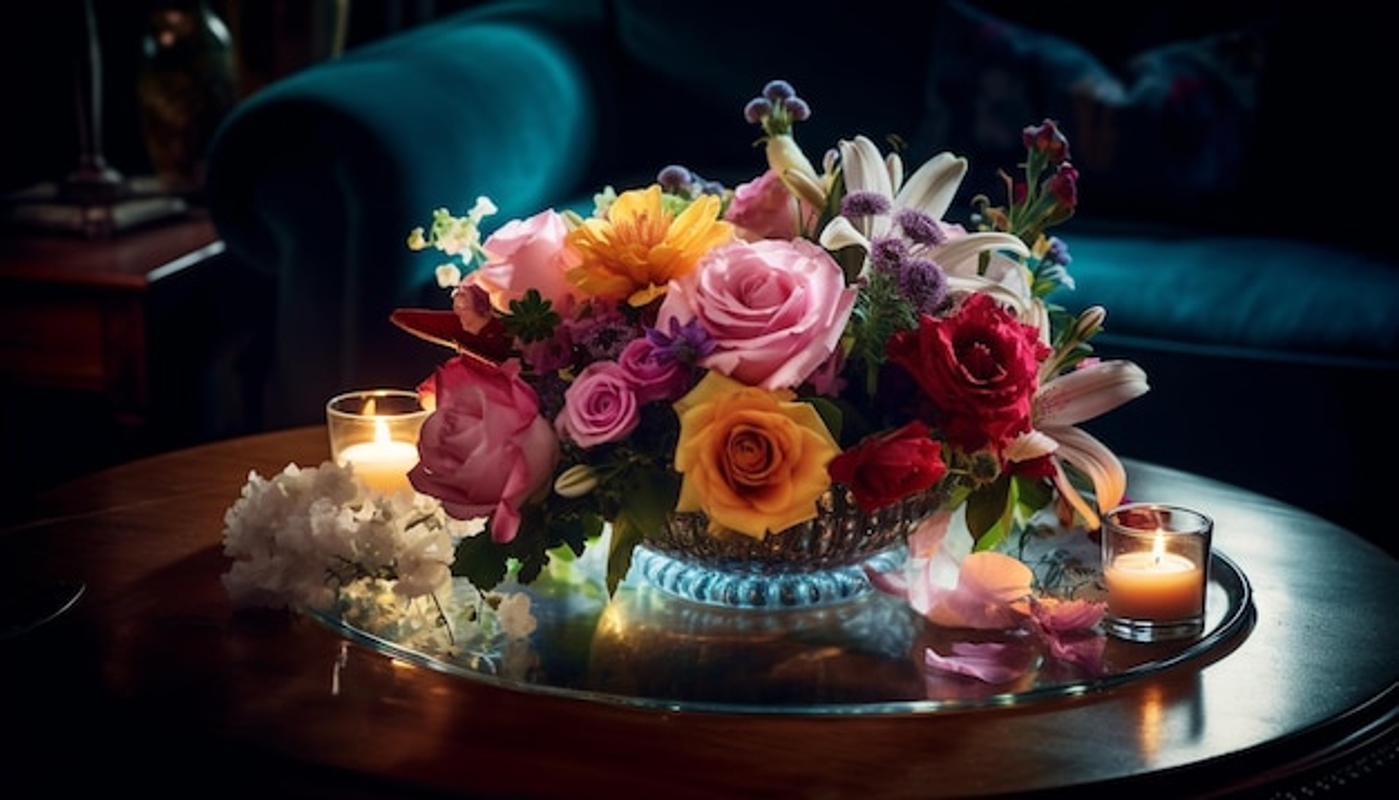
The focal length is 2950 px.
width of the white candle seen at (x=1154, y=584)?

roughly 5 cm

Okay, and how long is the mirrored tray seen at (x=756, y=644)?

roughly 49 cm

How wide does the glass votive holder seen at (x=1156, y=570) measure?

roughly 6 cm

